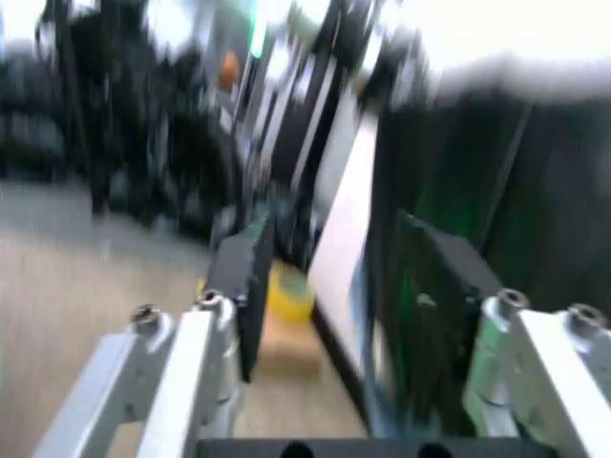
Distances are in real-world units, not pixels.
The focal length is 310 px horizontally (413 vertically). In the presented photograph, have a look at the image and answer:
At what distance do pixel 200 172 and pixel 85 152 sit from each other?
29.8 cm

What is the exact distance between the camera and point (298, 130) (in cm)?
130.0

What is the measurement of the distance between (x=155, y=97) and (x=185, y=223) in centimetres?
27.5

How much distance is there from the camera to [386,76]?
0.31 meters

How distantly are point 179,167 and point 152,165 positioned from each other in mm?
73

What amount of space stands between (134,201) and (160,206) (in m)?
0.07

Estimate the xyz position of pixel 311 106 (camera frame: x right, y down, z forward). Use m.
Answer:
(0.040, -0.387, 1.281)

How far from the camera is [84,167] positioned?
83.5cm

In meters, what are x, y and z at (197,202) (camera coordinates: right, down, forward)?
(-0.303, -0.062, 0.896)

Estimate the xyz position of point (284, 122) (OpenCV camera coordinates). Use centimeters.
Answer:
(-7.0, -33.6, 127.8)

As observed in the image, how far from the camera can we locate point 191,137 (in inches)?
34.99

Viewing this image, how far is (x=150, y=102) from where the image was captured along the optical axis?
0.85 metres

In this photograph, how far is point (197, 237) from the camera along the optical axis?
0.91 metres

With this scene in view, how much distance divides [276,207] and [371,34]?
3.227 ft

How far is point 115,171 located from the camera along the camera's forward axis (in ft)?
2.79

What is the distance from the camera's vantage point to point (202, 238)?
2.984 ft

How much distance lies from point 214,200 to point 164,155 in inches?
6.58

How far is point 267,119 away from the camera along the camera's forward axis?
49.79 inches
